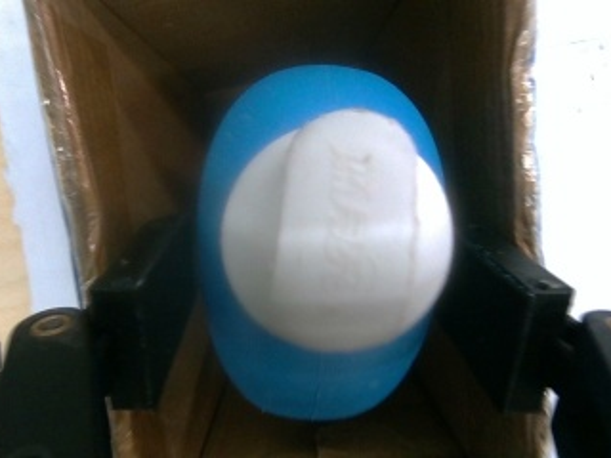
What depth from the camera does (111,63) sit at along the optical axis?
0.116 metres

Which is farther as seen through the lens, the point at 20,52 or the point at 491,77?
the point at 20,52

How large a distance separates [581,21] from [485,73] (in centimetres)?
19.5

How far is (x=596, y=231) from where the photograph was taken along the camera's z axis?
0.831 ft

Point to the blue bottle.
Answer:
(327, 239)

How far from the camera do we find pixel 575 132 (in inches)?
9.75

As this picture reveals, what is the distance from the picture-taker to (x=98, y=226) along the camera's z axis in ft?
0.265

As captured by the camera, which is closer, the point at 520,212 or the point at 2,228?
the point at 520,212

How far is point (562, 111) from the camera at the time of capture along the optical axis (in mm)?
246

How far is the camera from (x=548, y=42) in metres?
0.243

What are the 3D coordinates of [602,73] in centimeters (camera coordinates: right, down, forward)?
(16.4, -8.7, 24.5)

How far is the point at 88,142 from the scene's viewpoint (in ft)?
0.318

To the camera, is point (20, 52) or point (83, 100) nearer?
point (83, 100)

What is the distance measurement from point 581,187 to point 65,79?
0.873 feet

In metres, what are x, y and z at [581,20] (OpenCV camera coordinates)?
(0.151, -0.116, 0.242)

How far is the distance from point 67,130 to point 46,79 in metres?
0.012

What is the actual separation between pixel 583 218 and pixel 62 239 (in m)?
0.321

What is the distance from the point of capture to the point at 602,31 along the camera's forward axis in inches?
9.56
